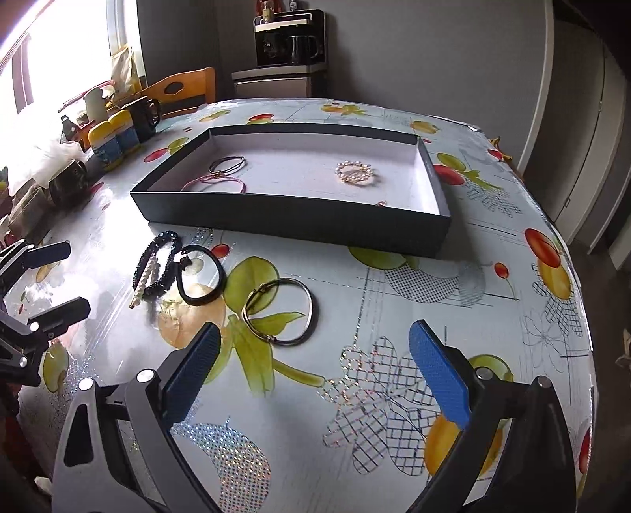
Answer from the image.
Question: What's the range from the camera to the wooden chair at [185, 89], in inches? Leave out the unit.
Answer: 24.4

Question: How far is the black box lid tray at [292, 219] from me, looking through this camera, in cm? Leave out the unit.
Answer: 17.9

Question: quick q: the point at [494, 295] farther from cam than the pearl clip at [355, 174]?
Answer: No

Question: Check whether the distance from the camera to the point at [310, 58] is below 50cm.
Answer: No

